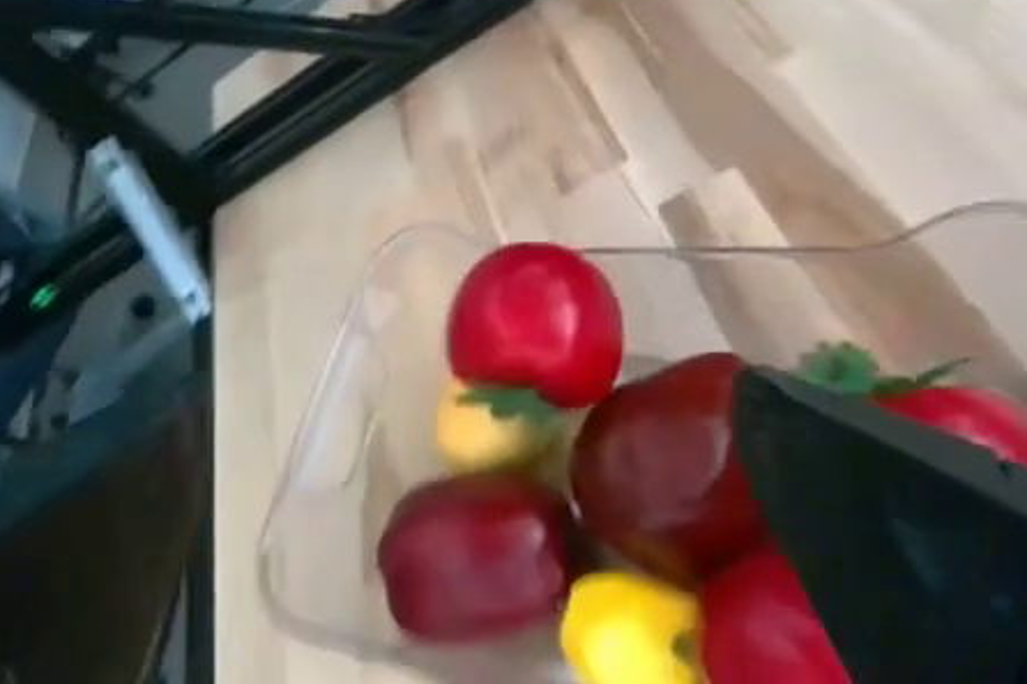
Moving your eyes upward from the bottom of the picture, which do you hit first: the red tomato near (535, 339) or the yellow lemon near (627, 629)?
Answer: the yellow lemon
After a quarter turn clockwise of the image, which of the red tomato near (535, 339) or the yellow lemon lies closer to the right edge?
Answer: the red tomato
